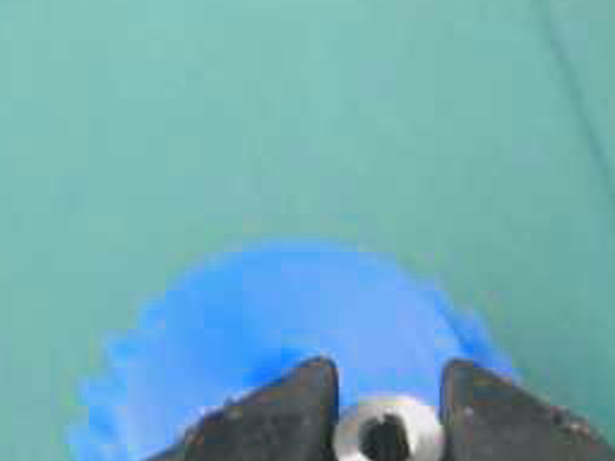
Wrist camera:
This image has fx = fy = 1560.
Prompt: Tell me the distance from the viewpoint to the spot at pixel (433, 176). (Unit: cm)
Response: 33.7

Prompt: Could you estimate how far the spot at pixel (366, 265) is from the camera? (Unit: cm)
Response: 26.9

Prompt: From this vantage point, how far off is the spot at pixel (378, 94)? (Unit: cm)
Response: 35.2

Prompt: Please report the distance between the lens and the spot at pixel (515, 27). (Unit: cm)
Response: 36.2

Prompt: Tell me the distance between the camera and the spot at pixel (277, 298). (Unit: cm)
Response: 26.6

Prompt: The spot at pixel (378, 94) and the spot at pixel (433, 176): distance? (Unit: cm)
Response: 2.6

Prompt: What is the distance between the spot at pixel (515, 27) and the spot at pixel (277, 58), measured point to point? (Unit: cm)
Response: 5.5

